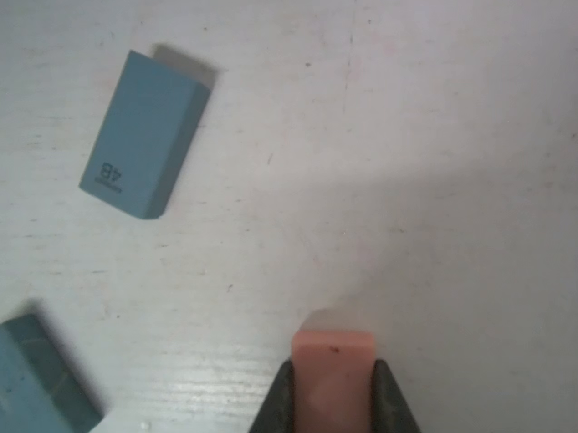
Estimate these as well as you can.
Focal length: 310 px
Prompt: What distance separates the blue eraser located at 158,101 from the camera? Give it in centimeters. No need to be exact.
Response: 8 cm

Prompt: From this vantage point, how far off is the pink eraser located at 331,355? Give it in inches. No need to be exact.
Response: 3 in

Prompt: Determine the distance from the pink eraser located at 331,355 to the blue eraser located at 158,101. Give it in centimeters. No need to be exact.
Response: 8 cm

